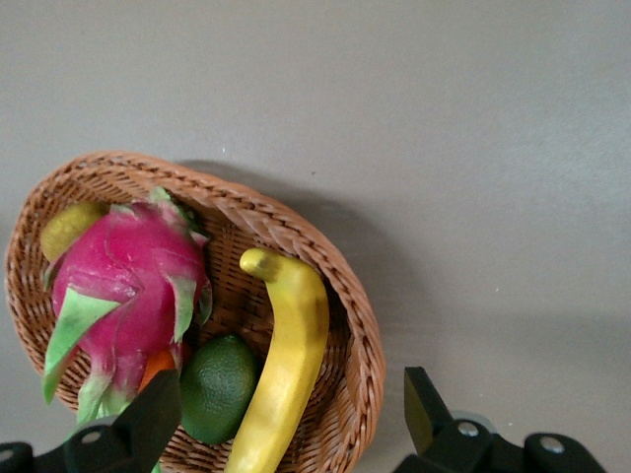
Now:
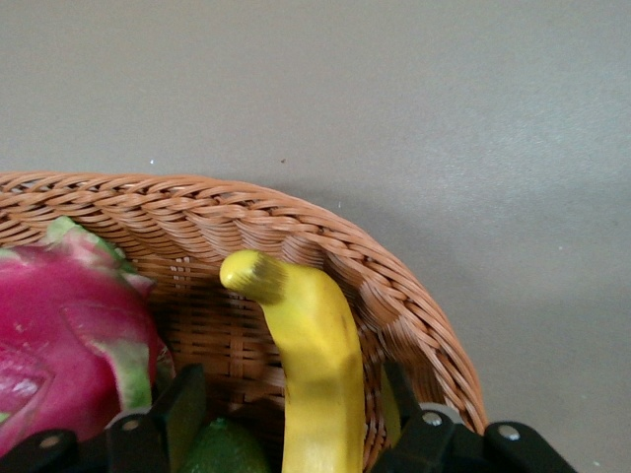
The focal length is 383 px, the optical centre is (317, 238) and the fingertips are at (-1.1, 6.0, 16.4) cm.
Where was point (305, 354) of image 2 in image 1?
[286, 315]
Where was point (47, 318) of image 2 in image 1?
[144, 256]
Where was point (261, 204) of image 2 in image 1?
[280, 217]
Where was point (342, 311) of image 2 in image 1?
[317, 294]
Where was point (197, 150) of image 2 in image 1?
[256, 150]
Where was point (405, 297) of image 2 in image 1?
[352, 301]
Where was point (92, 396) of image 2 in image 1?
[161, 304]
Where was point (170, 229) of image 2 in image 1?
[223, 211]
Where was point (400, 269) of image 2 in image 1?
[355, 283]
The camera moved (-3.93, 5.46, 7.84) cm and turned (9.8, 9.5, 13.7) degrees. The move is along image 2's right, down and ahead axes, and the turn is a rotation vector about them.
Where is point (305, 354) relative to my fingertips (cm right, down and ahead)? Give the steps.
Match in image 1: (286, 315)
Lens distortion: small
With the camera's turn undone = (286, 315) rotated by (-9.8, -9.5, -13.7) degrees = (247, 402)
Disparity in x = 247 - 305 = -58 px
Pixels from centre = 247 - 317 = -70 px
Depth = (focal length · move right - pixels from centre · move ahead) / disparity = (383 · (-3.93) - (-70) · 7.84) / (-58) = (-1505.19 - (-548.8)) / (-58) = -956.39 / (-58) = 16.5 cm
Right of the camera = (x - centre x) · depth / focal length = (305 - 317) · 16.5 / 383 = -0.5 cm
Down from the camera = (y - centre y) · depth / focal length = (354 - 238) · 16.5 / 383 = 5.0 cm
Offset = (right, down, depth) - fingertips = (-0.5, 5.0, 16.5) - (-1.1, 6.0, 16.4) = (0.6, -1.0, 0.1) cm
Between the fingers? yes
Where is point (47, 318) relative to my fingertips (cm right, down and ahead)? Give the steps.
Match in image 1: (144, 256)
Lens distortion: small
With the camera's turn undone = (144, 256) rotated by (-9.8, -9.5, -13.7) degrees = (72, 382)
Disparity in y = 382 - 318 = 64 px
Pixels from centre = 382 - 238 = 144 px
Depth = (focal length · move down - pixels from centre · move ahead) / disparity = (383 · 5.46 - 144 · 7.84) / 64 = (2091.18 - 1128.96) / 64 = 962.22 / 64 = 15.0 cm
Right of the camera = (x - centre x) · depth / focal length = (47 - 317) · 15.0 / 383 = -10.6 cm
Down from the camera = (y - centre y) · depth / focal length = (318 - 238) · 15.0 / 383 = 3.1 cm
Offset = (right, down, depth) - fingertips = (-10.6, 3.1, 15.0) - (-1.1, 6.0, 16.4) = (-9.5, -2.9, -1.4) cm
Between the fingers? no
